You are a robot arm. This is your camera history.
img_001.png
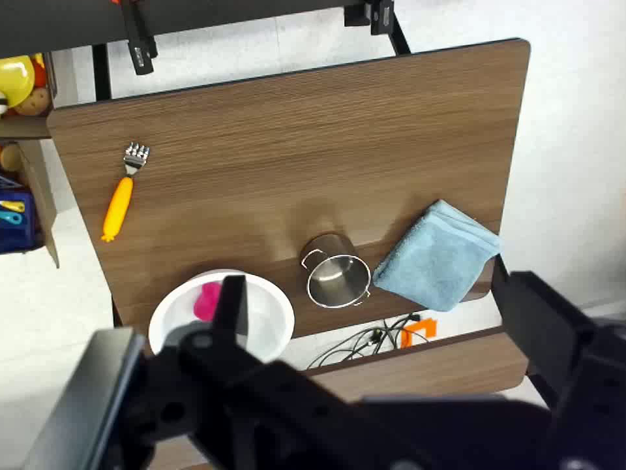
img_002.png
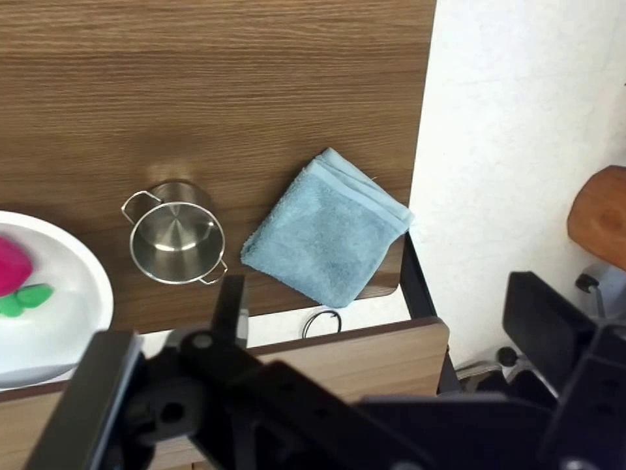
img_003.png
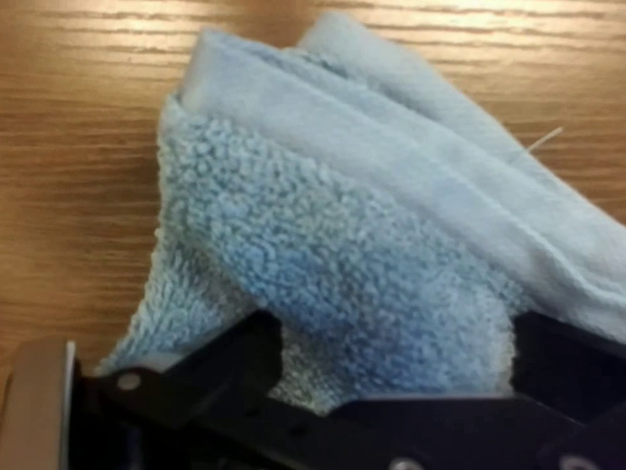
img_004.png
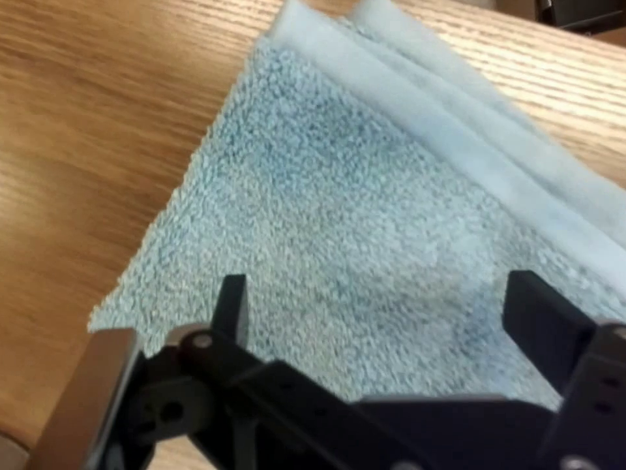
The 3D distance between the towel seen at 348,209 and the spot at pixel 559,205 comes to 7.4 cm.
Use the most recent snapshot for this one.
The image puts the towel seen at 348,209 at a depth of 18.2 cm.
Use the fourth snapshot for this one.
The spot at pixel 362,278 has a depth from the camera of 18.3 cm.
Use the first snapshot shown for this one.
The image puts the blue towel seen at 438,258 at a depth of 81.6 cm.
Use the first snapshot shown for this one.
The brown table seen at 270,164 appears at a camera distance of 67.3 cm.
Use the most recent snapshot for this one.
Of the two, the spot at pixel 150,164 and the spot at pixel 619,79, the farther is the spot at pixel 150,164.
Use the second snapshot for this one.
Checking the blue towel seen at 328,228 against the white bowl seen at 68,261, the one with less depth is the white bowl.
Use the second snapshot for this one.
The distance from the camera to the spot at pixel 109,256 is 57.1 cm.
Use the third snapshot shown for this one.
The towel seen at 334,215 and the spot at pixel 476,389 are 6.1 cm apart.
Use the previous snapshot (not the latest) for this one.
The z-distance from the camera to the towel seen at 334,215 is 12.7 cm.
